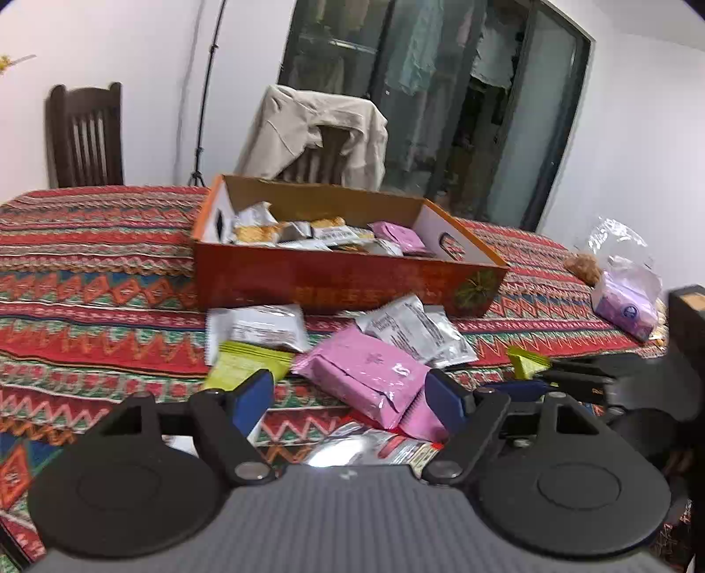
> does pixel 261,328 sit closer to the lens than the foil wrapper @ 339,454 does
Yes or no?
No.
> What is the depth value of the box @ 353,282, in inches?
Around 11.5 inches.
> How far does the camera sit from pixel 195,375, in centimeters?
Around 21.3 centimeters.
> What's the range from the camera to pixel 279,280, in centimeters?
Around 27.3 centimeters.
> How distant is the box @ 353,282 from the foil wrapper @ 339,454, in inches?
Around 6.6 inches.
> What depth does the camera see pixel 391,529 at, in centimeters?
Around 4.3 centimeters.
